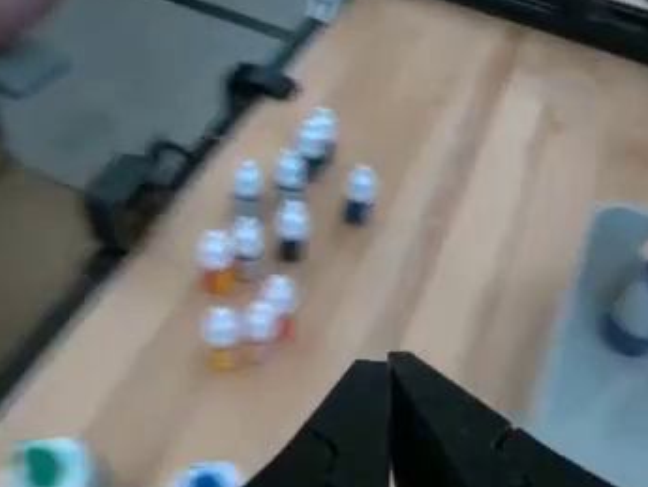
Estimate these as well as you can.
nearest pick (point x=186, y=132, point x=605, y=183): Point x=605, y=183
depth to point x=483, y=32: 62.2 cm
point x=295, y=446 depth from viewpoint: 6.9 cm
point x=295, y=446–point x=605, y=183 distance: 49.1 cm
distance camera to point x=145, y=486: 30.9 cm
